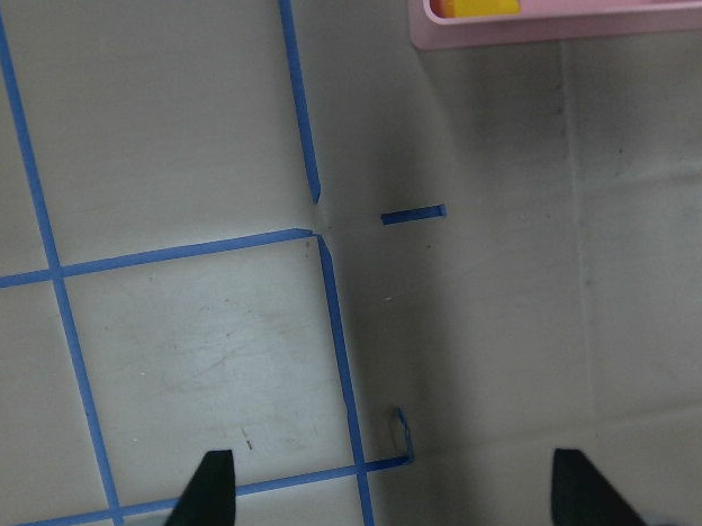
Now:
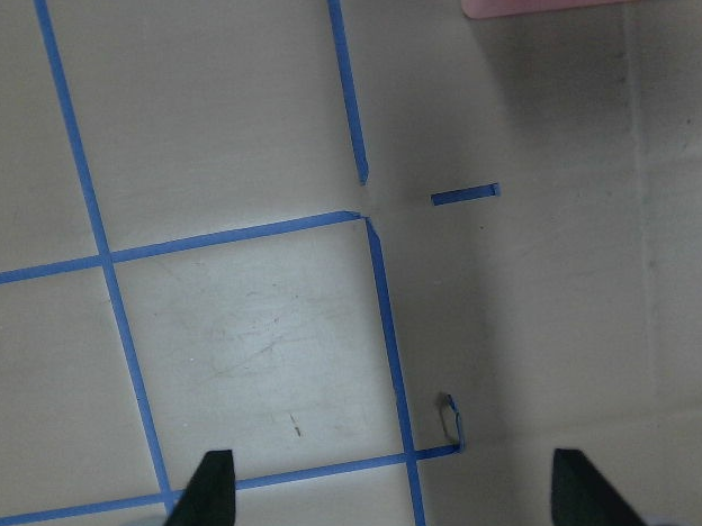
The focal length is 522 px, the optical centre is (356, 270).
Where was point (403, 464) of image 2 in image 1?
[353, 476]
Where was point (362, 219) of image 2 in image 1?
[314, 237]
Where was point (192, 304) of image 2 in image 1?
[144, 318]
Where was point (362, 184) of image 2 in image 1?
[315, 203]
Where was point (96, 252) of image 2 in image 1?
[46, 266]
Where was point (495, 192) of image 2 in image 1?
[442, 213]
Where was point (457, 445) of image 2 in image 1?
[406, 457]
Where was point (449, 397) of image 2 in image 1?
[398, 410]
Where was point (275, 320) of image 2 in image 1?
[227, 335]
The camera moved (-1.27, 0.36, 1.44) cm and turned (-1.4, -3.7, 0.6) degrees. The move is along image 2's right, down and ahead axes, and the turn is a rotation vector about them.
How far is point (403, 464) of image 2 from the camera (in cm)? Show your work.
In image 1: (353, 476)
Lens distortion: small
Without the rotation = (353, 476) rotated by (1.4, 3.7, -0.6) degrees = (389, 462)
Disparity in x = 389 - 403 = -14 px
Pixels from centre = 389 - 356 = 33 px
Depth = (focal length * move right - pixels from centre * move ahead) / disparity = (522 * (-1.27) - 33 * 1.44) / (-14) = (-662.94 - 47.52) / (-14) = -710.46 / (-14) = 50.7 cm
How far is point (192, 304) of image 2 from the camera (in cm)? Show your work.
In image 1: (144, 318)
Lens distortion: small
Without the rotation = (144, 318) rotated by (1.4, 3.7, -0.6) degrees = (183, 306)
Disparity in x = 183 - 192 = -9 px, too small to triangulate
Depth by eye ≈ 47.6 cm
